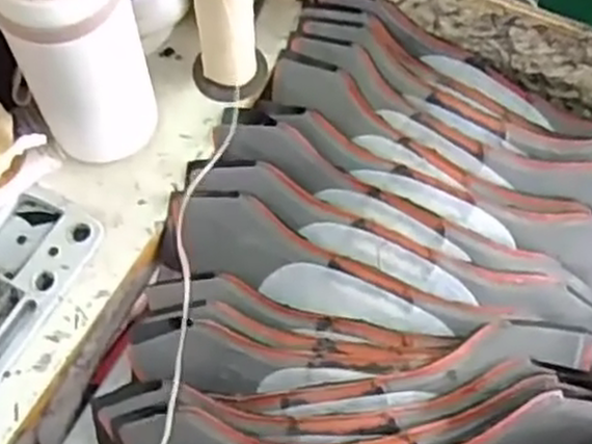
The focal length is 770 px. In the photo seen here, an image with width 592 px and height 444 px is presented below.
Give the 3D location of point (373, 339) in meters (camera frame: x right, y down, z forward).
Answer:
(0.049, 0.075, 0.498)

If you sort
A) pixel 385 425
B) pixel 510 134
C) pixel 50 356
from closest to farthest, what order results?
pixel 385 425, pixel 50 356, pixel 510 134

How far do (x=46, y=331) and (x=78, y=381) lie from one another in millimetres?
42

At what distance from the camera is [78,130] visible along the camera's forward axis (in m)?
0.540

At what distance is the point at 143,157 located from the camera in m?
0.587

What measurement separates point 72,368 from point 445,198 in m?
0.281

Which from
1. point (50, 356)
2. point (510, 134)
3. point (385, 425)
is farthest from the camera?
point (510, 134)

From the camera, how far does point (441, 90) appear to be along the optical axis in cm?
58.0

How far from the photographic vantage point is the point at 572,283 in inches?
20.90

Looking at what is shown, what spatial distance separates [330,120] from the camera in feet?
1.991

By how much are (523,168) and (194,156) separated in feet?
0.790

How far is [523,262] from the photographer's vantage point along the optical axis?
52.8 cm

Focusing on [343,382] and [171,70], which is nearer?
[343,382]

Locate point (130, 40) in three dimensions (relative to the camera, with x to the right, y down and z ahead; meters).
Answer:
(-0.112, -0.123, 0.514)

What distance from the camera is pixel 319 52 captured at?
0.623 metres

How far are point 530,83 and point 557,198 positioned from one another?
0.348ft

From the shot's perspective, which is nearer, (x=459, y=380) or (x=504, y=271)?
(x=459, y=380)

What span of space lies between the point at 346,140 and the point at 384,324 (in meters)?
0.147

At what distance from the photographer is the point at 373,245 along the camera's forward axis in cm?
52.6

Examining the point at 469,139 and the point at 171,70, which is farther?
the point at 171,70

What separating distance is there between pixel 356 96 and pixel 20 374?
0.320 meters

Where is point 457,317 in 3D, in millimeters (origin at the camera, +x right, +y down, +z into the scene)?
(103, 61, 503)

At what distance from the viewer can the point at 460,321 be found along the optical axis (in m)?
0.504
